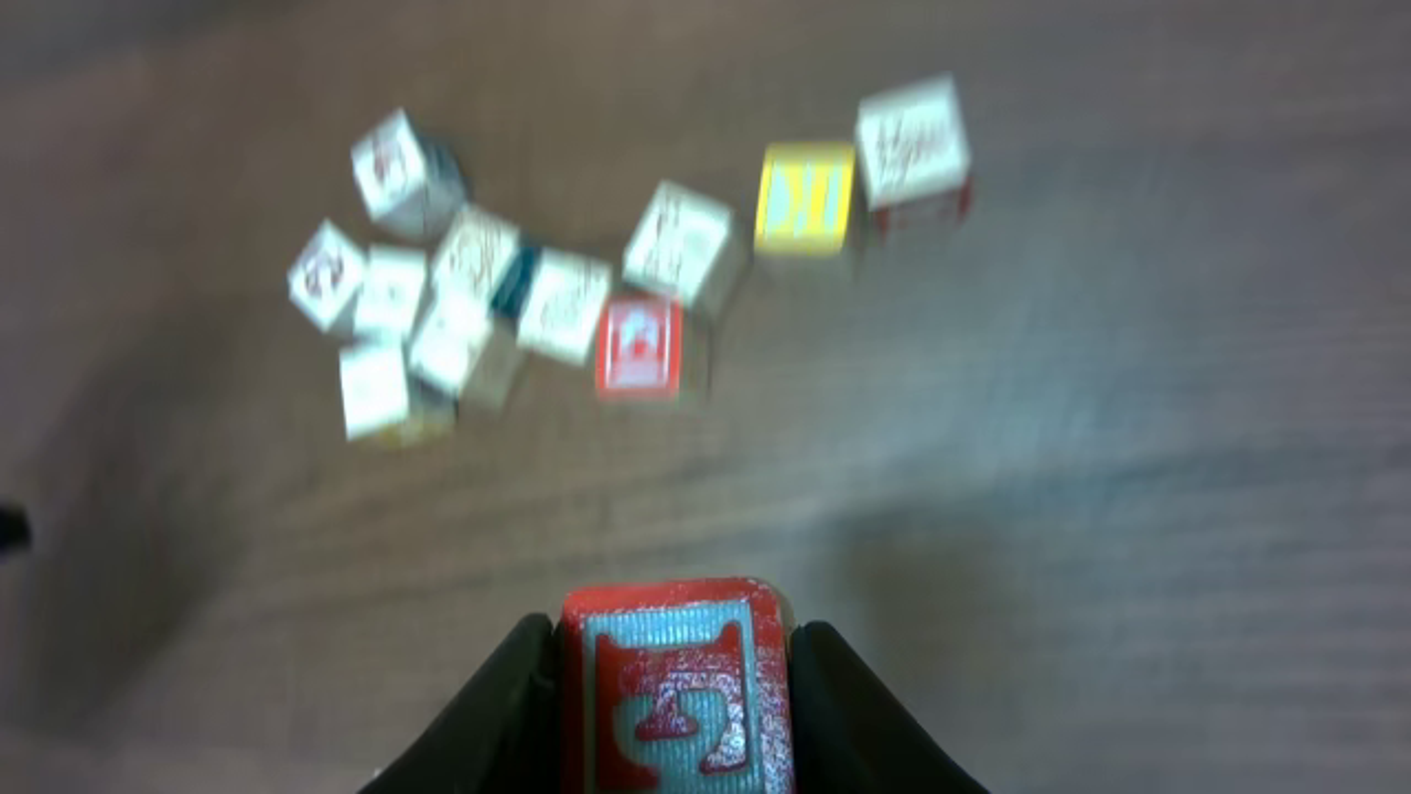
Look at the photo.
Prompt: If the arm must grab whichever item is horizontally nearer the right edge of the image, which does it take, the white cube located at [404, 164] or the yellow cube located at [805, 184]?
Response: the yellow cube

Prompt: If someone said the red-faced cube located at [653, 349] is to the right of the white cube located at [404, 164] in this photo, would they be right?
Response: yes

